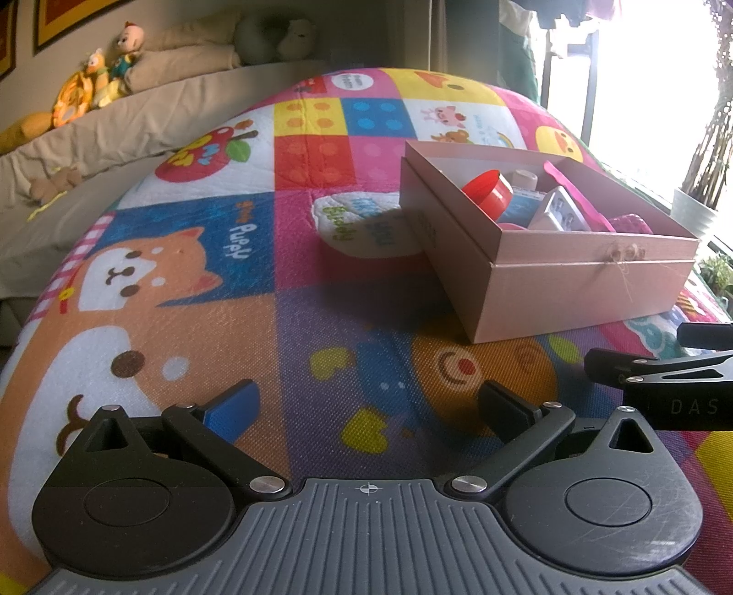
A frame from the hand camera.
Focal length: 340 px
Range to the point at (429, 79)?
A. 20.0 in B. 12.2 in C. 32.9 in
A
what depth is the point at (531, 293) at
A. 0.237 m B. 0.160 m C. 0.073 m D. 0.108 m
B
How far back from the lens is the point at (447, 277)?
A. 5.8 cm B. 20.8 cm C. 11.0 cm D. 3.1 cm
B
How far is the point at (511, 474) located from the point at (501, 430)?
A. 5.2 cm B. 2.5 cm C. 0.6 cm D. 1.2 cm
A
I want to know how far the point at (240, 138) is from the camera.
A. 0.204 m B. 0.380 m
B
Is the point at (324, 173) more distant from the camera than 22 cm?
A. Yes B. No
A
